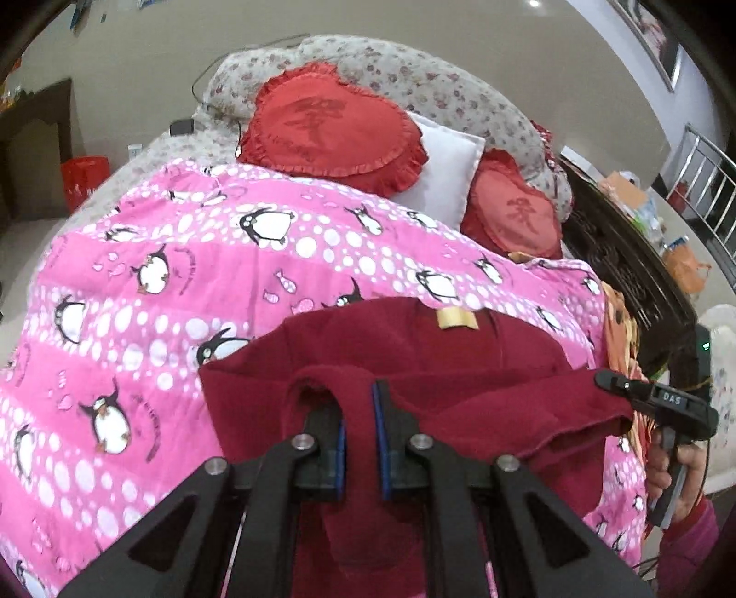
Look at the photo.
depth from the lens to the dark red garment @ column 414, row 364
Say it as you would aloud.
Twenty-two centimetres
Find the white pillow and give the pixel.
column 449, row 168
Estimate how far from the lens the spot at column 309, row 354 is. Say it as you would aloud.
Nineteen centimetres
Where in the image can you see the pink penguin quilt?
column 184, row 276
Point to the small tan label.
column 458, row 319
